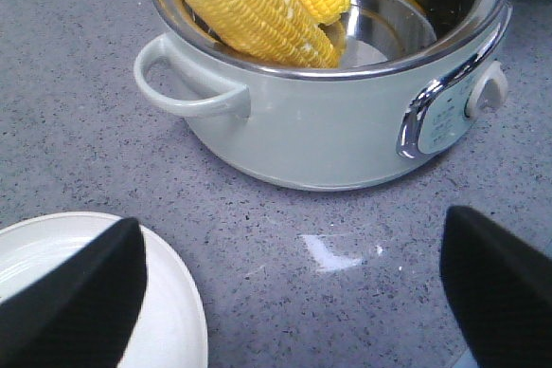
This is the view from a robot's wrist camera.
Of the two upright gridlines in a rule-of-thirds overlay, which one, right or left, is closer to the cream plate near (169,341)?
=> left
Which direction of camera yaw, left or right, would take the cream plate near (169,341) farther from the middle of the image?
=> right
